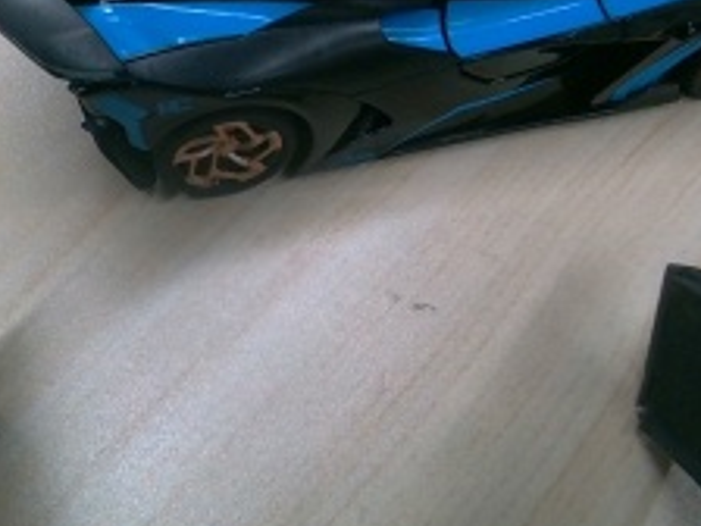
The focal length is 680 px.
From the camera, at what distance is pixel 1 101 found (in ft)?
0.37

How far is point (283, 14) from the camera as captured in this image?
0.09 m

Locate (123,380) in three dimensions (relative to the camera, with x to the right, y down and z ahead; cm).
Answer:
(-3.3, 1.7, 9.5)

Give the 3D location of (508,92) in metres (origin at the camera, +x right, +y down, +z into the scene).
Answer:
(0.024, -0.027, 0.112)

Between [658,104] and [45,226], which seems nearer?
[45,226]

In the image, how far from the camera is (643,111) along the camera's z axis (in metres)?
0.13

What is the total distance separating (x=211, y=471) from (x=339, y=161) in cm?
5.3

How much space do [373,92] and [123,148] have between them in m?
0.04

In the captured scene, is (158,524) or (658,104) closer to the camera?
(158,524)

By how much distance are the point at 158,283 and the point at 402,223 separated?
4.0 centimetres

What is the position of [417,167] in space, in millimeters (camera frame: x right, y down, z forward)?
(11, -16, 118)

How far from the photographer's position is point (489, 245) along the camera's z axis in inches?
4.48

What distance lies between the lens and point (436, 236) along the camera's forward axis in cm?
11.3

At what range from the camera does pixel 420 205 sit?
0.378ft

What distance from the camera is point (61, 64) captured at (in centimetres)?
8.2

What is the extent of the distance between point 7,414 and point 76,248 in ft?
0.09

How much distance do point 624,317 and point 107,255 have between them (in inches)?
3.17

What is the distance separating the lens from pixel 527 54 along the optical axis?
105mm

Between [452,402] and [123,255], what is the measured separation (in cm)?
5.4

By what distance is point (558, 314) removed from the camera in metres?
0.11

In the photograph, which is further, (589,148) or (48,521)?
(589,148)
